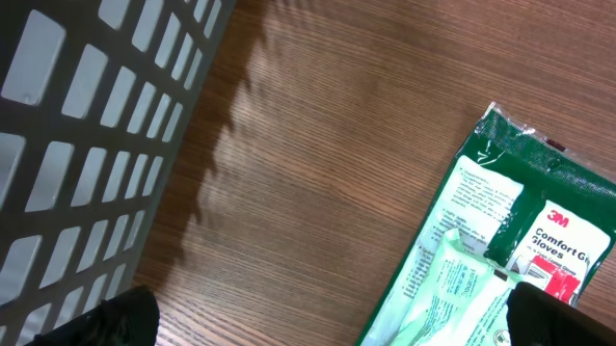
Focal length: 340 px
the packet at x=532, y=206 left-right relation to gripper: right
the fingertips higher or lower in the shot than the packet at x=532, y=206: lower
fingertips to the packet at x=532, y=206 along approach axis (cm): 15
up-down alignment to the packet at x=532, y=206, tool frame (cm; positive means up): -5
